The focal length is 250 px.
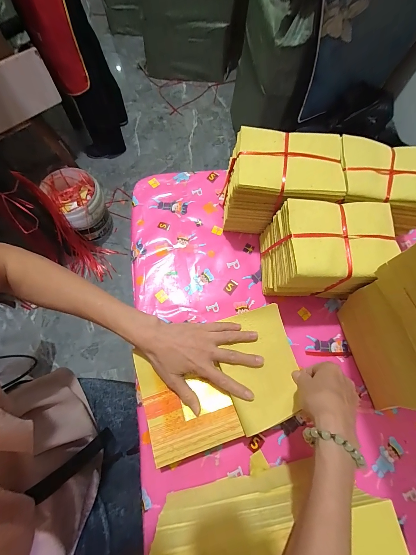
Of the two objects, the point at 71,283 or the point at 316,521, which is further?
the point at 71,283

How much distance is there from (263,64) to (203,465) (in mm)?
1321

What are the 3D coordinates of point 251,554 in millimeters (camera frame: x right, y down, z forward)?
(38, 242, 218)

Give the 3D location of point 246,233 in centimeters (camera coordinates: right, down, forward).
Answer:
(7.7, -8.7, 49.5)

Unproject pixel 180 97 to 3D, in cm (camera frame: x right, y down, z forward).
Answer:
(-18.2, -118.7, 164.4)

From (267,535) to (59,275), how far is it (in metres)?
0.367

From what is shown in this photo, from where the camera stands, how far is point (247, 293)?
1.506 feet

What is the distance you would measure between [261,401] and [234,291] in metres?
0.185

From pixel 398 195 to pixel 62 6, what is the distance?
57.26 inches

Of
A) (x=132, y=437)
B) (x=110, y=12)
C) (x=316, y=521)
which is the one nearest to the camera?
(x=316, y=521)

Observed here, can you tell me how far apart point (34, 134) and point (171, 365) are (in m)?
1.326

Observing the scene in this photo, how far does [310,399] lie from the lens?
0.275 metres

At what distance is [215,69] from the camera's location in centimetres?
152.4

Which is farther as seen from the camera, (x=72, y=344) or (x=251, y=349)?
(x=72, y=344)

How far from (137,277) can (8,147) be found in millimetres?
1227

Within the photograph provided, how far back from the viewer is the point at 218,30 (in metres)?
1.341

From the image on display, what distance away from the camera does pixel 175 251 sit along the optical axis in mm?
477

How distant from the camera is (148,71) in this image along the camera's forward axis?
5.390ft

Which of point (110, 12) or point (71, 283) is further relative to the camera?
point (110, 12)

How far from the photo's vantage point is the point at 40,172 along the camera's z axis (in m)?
1.274

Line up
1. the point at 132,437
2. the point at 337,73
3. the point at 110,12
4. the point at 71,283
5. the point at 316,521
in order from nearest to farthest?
1. the point at 316,521
2. the point at 71,283
3. the point at 132,437
4. the point at 337,73
5. the point at 110,12

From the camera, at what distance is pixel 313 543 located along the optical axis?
0.612 ft

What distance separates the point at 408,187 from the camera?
385mm
